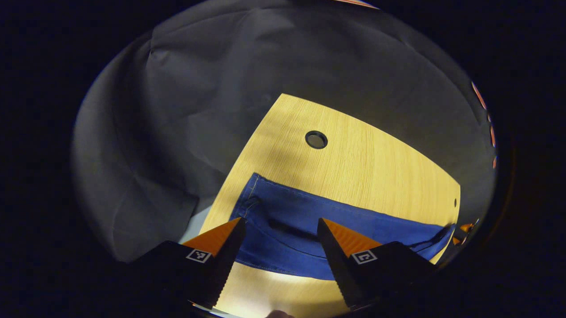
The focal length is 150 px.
Estimate how far pixel x=225, y=240 lies from pixel x=179, y=82 in the physical scene.
~510 mm
For this image, determine the depth of pixel x=317, y=114.
~419 mm
Could you estimate how far pixel x=361, y=113 is from the camera?
~391 mm
What's the depth of pixel x=225, y=240 in this frame?
~91 mm
What's the camera depth reading for pixel x=223, y=247?
~81 mm
